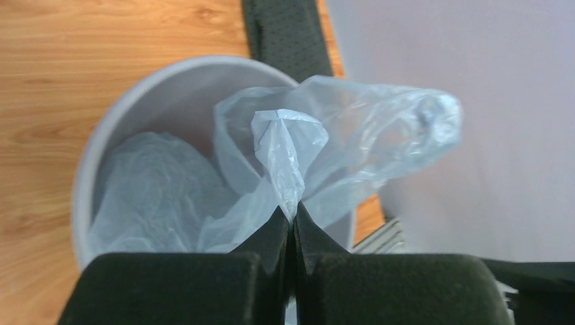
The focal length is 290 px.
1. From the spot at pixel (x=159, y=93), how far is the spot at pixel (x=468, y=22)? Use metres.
0.646
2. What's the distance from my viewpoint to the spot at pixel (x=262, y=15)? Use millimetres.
578
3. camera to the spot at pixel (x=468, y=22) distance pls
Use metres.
0.595
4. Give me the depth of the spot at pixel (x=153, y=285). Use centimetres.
3.2
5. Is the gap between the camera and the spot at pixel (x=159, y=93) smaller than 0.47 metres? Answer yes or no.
Yes
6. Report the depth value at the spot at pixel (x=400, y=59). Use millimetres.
714
